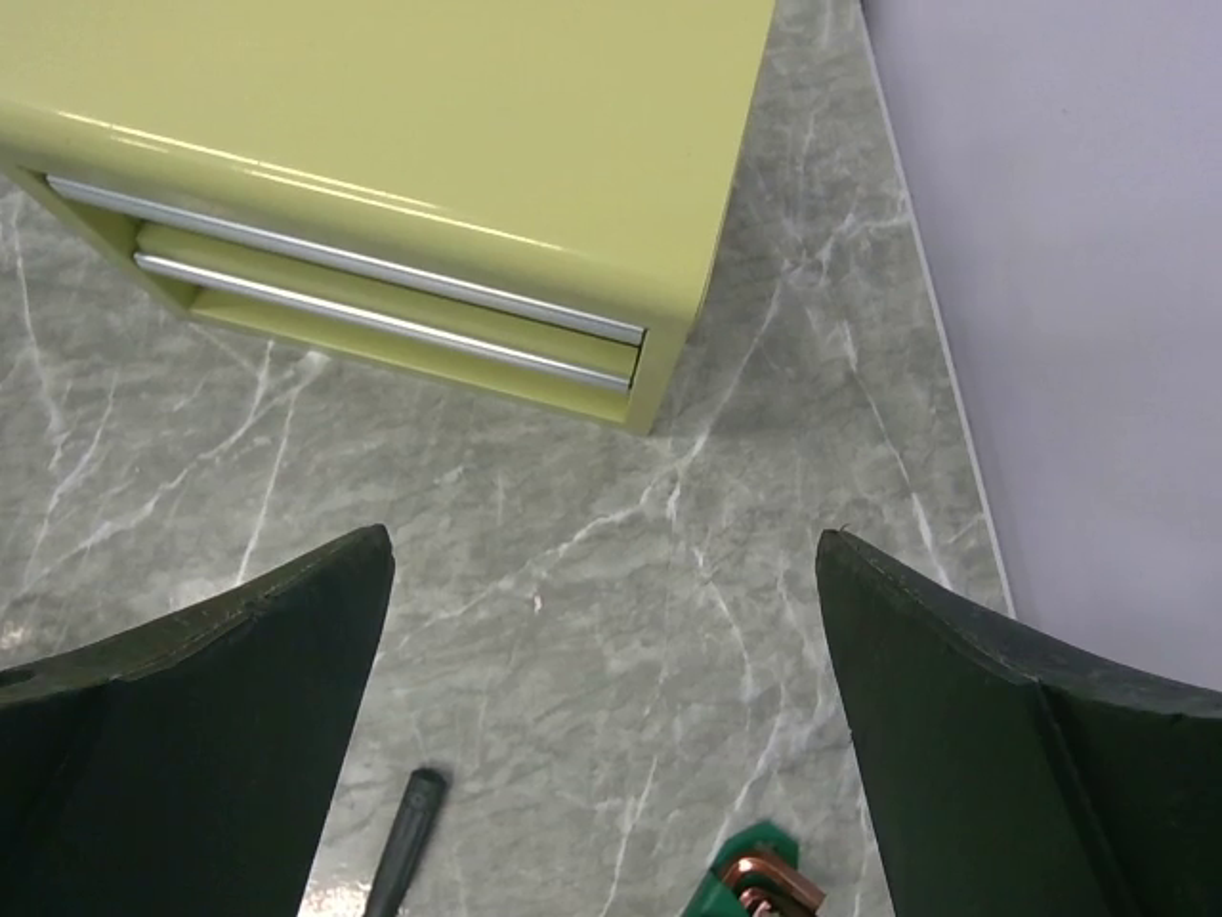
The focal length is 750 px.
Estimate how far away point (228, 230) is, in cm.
28.3
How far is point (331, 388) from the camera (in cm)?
41.8
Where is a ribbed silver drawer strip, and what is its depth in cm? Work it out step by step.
Location: (340, 258)
Edge pixels: (52, 185), (642, 337)
Apparent size = √((642 - 52)² + (337 - 185)²) = 609 px
Actual size ≈ 23.7 cm
Distance = focal length × actual size / apparent size = 750 × 23.7 / 609 = 29.2 cm
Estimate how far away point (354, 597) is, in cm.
13.1
